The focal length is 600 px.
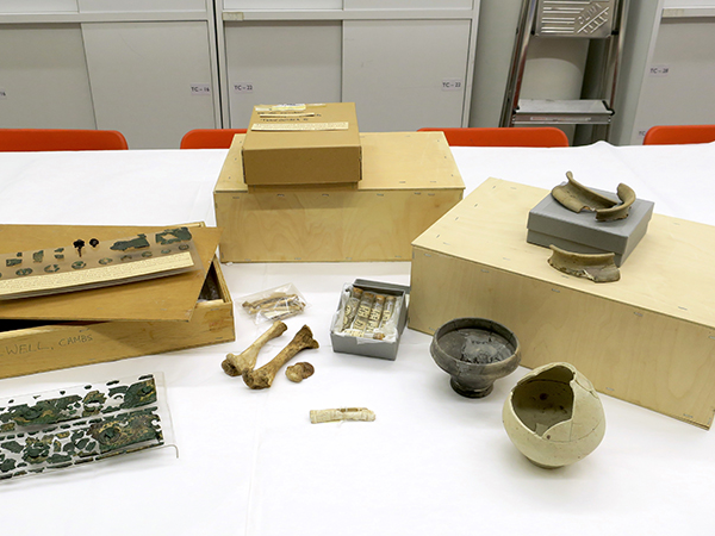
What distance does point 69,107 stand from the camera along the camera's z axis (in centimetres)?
313

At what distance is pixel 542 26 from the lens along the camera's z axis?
296 cm

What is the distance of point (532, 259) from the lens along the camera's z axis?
1.09m

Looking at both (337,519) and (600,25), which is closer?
(337,519)

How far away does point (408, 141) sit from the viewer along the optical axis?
1614 mm

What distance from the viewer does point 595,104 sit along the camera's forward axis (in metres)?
3.19

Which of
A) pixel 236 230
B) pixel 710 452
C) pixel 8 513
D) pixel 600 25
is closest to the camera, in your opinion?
pixel 8 513

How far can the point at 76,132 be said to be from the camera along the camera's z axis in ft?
6.78

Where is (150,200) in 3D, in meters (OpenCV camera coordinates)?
(-0.60, -0.19, 1.70)

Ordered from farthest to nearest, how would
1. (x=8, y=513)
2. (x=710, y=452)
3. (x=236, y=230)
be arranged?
(x=236, y=230), (x=710, y=452), (x=8, y=513)

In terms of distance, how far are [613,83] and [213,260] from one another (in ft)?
8.83

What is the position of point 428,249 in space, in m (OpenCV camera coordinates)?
(0.13, -0.03, 1.12)

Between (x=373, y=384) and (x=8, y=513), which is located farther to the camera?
(x=373, y=384)

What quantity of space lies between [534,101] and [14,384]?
289cm

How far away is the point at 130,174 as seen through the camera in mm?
1858

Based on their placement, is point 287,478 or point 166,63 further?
point 166,63

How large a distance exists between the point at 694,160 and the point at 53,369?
193 cm

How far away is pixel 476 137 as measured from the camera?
7.03ft

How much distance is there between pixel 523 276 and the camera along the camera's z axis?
1047 millimetres

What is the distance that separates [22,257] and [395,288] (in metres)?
0.73

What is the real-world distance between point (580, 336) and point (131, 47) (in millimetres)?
2751

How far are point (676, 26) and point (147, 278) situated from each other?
122 inches

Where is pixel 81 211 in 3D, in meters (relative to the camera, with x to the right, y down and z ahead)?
(-0.77, -0.16, 1.63)
